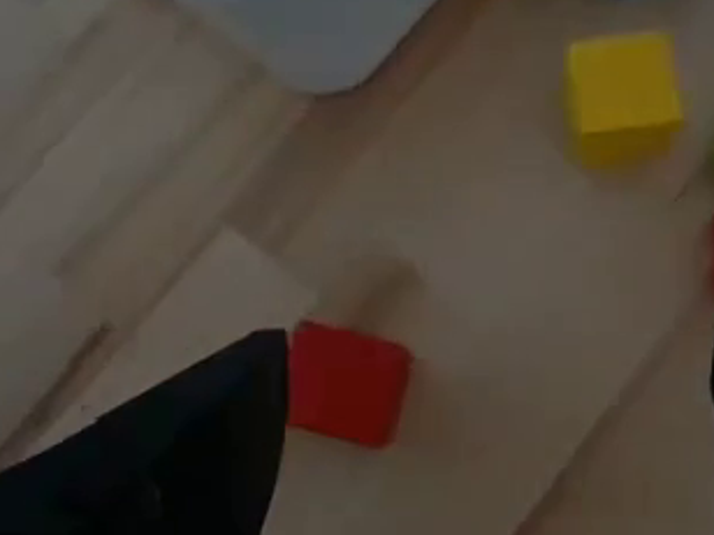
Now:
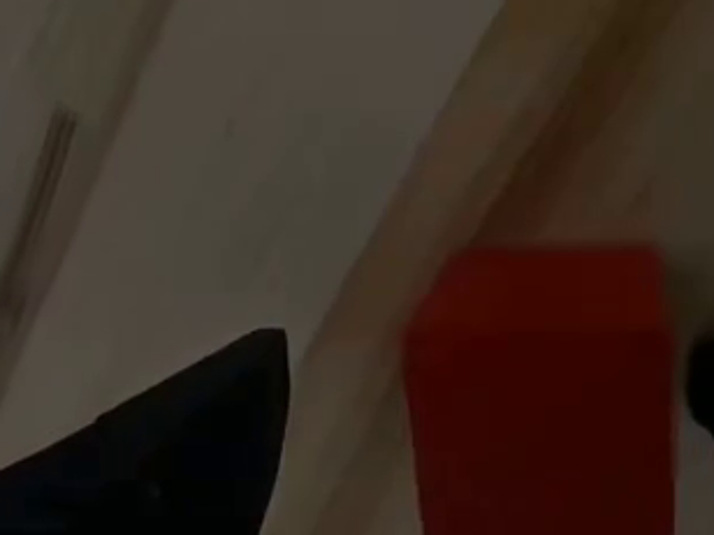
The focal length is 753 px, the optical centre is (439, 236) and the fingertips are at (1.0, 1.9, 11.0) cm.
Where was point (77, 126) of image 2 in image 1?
[111, 330]
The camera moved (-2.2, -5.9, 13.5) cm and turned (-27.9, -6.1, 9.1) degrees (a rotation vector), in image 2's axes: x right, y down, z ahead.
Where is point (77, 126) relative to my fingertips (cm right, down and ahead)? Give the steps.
In image 1: (111, 330)
Lens distortion: small
Corrected for the turn = (111, 330) rotated by (27.9, 6.1, -9.1) degrees = (181, 2)
Shift in y = 2 - 126 = -124 px
Pixels from centre = 2 - 236 = -234 px
Depth = (focal length * move down - pixels from centre * move ahead) / shift = (753 * (-5.9) - (-234) * 13.5) / (-124) = (-4442.7 - (-3159)) / (-124) = -1283.7 / (-124) = 10.4 cm
Right of the camera = (x - centre x) * depth / focal length = (77 - 439) * 10.4 / 753 = -5.0 cm
Down from the camera = (y - centre y) * depth / focal length = (126 - 236) * 10.4 / 753 = -1.5 cm
From the fingertips = (right, down, depth) - fingertips = (-5.0, -1.5, 10.4) - (1.0, 1.9, 11.0) = (-6.0, -3.4, -0.6) cm
Would the fingertips close on that exact spot? no
